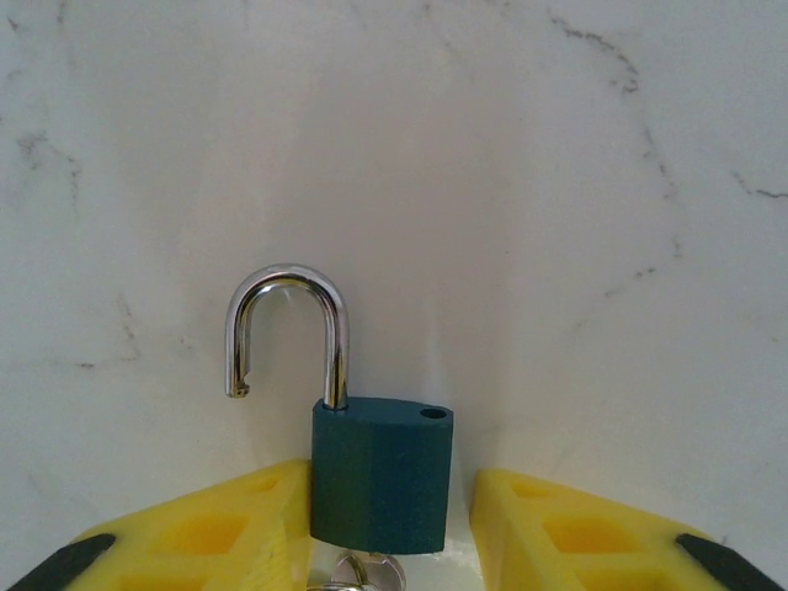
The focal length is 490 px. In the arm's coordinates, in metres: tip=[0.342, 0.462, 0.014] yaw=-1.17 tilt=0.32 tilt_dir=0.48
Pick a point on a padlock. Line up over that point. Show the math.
Padlock: pixel (382, 450)
Going straight down, the gripper lands at: (396, 486)
Gap right in the image ≈ -0.003 m
Gap up in the image ≈ 0.012 m
Image right, in the arm's axes = (cos(yaw), sin(yaw)) = (cos(-1.17), sin(-1.17)) = (0.390, -0.921)
Image up, in the arm's axes = (-sin(yaw), cos(yaw)) = (0.921, 0.390)
Move = gap right × image right + gap up × image up = -0.003 × (0.390, -0.921) + 0.012 × (0.921, 0.390) = (0.010, 0.007) m
New position = tip + move = (0.342, 0.462) + (0.010, 0.007) = (0.352, 0.469) m
Length of the move = √(0.010² + 0.007²) = 0.012 m
Lined up to begin with (within 0.02 m)? 0.012 < 0.02, so yes
